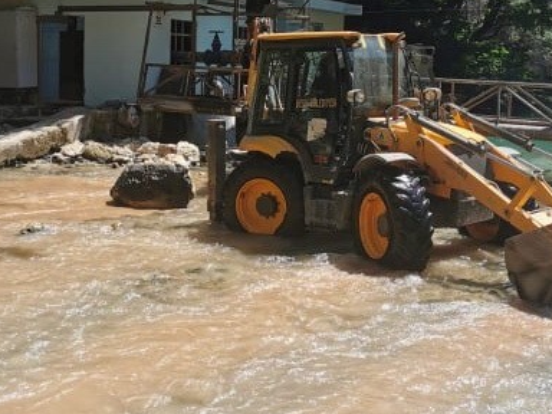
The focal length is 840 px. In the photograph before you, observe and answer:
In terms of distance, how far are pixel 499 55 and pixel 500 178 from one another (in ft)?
77.0

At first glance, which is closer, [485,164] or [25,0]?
[485,164]

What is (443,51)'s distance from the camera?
28.8 meters

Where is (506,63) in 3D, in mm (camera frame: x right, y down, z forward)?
(8252, -5115, 29936)

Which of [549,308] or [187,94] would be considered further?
[187,94]

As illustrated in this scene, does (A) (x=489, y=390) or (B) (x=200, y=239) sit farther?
(B) (x=200, y=239)

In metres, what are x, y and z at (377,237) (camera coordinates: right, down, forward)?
(0.93, 0.28, 7.77)

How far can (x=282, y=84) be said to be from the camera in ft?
28.2

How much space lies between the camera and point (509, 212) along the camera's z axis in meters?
7.04

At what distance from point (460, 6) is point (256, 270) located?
76.3ft

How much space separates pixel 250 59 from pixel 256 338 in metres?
4.09

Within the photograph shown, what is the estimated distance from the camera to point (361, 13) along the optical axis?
2655 cm

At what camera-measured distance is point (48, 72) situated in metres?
18.8

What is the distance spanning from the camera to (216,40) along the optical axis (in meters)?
18.3

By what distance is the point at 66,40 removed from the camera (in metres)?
18.8

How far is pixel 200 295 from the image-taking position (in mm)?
7017

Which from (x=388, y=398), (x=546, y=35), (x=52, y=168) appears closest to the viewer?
(x=388, y=398)

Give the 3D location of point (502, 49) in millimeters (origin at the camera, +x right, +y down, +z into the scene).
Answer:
(8216, -5710, 30356)

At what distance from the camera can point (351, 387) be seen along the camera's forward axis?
509 cm

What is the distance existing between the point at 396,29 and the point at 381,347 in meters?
23.9

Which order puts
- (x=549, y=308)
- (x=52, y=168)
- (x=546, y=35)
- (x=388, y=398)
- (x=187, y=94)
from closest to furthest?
(x=388, y=398)
(x=549, y=308)
(x=52, y=168)
(x=187, y=94)
(x=546, y=35)

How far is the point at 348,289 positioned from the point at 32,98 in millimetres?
13214

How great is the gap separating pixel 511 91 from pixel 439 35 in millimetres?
13810
